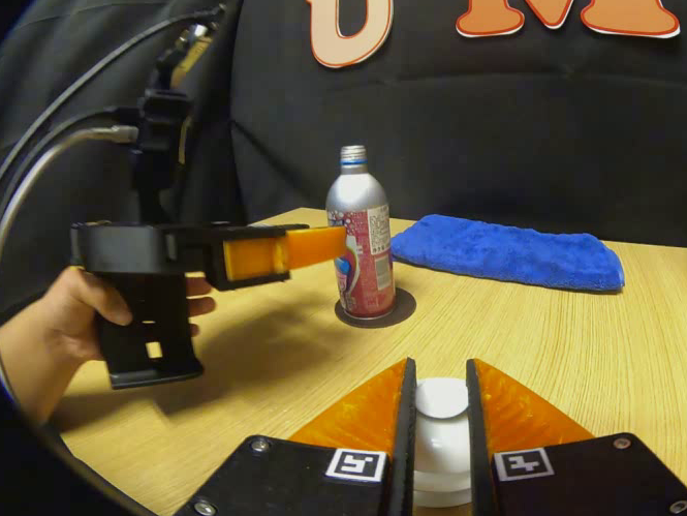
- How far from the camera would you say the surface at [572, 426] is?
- 8 centimeters
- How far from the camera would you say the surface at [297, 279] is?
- 48 centimeters
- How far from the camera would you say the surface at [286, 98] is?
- 78 centimeters
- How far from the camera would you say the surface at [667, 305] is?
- 24 centimeters
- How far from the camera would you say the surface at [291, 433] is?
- 22 centimeters
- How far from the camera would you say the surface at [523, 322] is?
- 30 centimeters
